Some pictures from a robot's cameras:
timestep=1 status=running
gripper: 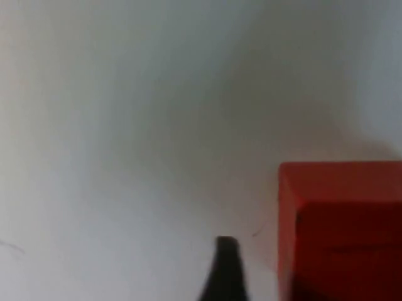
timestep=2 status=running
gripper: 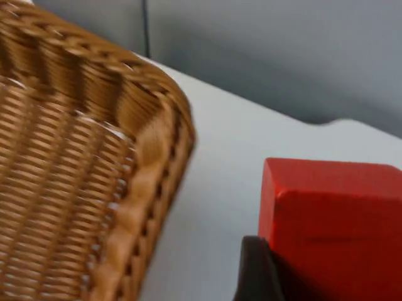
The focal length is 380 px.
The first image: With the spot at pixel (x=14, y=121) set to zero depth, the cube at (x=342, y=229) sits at -62 mm.
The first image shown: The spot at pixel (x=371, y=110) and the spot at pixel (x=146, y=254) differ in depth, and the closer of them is the spot at pixel (x=371, y=110).
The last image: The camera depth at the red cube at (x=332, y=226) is 107 mm.
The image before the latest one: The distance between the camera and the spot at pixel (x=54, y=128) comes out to 165 mm.
